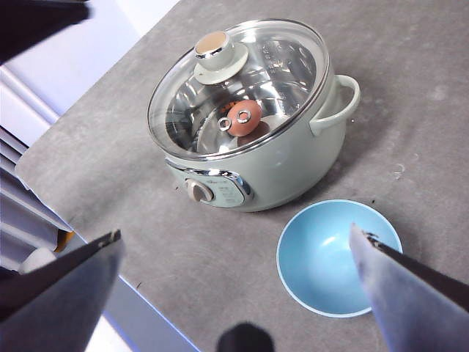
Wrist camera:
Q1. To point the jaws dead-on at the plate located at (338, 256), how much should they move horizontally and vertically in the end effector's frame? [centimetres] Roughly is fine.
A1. right 11 centimetres; down 14 centimetres

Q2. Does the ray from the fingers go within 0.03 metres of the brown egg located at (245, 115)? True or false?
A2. true

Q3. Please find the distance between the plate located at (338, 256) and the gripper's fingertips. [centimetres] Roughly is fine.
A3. approx. 26 centimetres

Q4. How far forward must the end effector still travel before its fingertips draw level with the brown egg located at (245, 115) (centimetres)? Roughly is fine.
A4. approx. 33 centimetres

